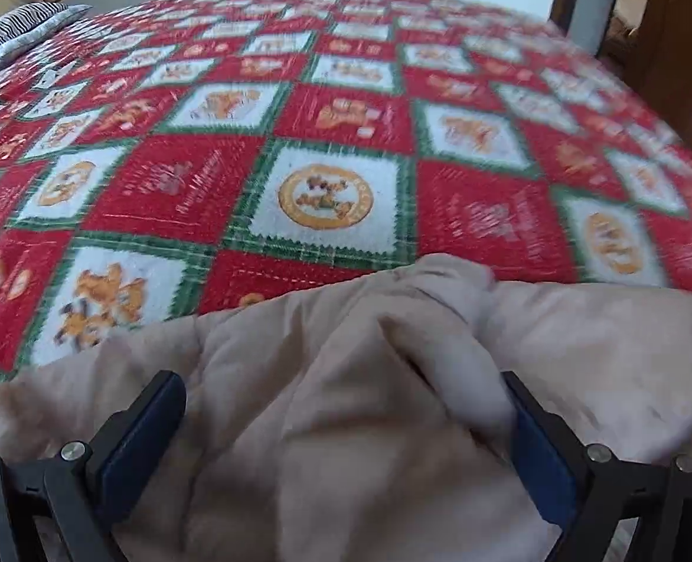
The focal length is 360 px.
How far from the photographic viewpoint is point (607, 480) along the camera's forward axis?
0.05 m

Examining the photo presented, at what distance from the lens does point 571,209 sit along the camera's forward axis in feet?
0.67

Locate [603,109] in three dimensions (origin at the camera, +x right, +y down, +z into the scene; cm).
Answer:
(32.2, -20.8, 33.0)

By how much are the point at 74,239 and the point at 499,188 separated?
0.850ft

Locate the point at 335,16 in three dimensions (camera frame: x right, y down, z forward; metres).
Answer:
(-0.013, -0.414, 0.462)

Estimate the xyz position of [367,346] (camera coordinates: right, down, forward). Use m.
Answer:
(0.006, 0.018, 0.098)

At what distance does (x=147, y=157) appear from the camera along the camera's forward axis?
20.6cm

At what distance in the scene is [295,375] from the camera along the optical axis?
10.7 cm

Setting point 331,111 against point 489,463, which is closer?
point 489,463

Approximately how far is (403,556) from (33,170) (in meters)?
0.35

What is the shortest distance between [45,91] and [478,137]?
1.779ft

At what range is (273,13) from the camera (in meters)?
0.47

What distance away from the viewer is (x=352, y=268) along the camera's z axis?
0.17m

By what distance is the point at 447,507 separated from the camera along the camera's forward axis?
7.4cm

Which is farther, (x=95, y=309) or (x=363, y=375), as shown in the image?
(x=95, y=309)

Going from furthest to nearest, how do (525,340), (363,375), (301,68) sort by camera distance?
(301,68)
(525,340)
(363,375)

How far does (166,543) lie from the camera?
2.87 inches

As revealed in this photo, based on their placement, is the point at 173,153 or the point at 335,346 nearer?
the point at 335,346

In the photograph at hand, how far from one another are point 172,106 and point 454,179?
0.23 m

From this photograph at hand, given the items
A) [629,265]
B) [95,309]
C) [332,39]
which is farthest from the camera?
[332,39]

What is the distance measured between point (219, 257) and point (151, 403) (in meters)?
0.09

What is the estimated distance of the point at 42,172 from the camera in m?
0.21

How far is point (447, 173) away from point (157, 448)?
20.7cm
